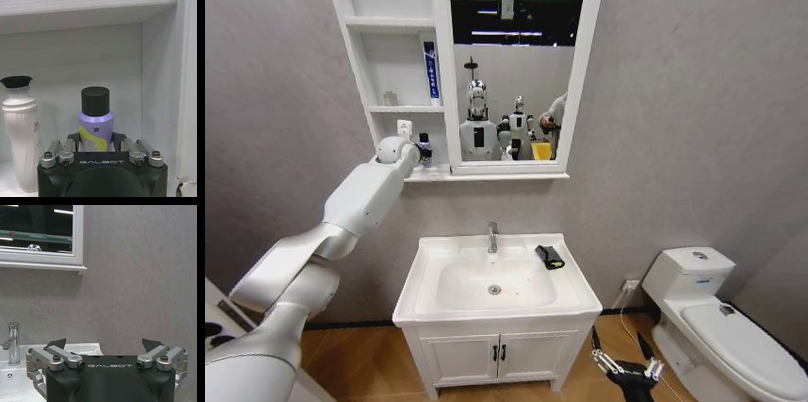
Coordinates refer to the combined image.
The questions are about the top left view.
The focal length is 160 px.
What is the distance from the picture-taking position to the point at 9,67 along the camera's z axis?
230 mm

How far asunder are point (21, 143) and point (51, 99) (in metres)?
0.084

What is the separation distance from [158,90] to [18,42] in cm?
20.4

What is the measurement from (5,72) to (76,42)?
11.6 cm

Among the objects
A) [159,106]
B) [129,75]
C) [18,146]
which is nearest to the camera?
[18,146]

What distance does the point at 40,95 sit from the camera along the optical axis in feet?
0.802

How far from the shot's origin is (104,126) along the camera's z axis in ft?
0.636

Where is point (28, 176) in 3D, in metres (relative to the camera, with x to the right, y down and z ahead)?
(-0.088, 0.099, 0.196)

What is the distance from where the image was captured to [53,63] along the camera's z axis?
236 mm

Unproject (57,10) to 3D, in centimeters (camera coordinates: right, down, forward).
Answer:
(-3.6, -7.8, 14.1)

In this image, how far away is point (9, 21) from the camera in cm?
15.2

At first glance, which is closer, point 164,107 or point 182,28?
point 182,28

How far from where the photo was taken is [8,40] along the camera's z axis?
22.1 cm

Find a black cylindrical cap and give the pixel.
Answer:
(95, 102)

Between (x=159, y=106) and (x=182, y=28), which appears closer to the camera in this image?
(x=182, y=28)

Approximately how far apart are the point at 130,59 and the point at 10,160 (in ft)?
0.856

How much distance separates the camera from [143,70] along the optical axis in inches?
9.87

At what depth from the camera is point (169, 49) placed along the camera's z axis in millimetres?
178
